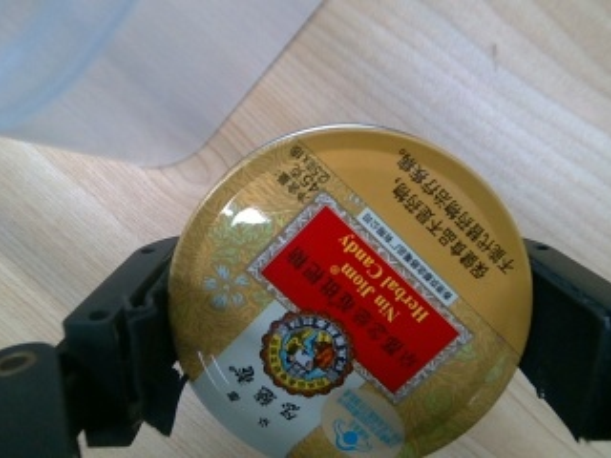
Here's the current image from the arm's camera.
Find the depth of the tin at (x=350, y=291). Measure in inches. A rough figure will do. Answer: 3 inches
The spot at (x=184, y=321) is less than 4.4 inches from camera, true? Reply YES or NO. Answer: YES
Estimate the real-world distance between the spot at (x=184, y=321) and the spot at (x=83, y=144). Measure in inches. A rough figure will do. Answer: 2 inches
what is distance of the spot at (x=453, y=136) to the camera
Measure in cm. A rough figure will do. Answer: 15 centimetres
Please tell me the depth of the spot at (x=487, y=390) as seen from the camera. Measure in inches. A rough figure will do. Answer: 3 inches
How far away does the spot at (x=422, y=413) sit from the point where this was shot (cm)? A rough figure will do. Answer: 8 centimetres
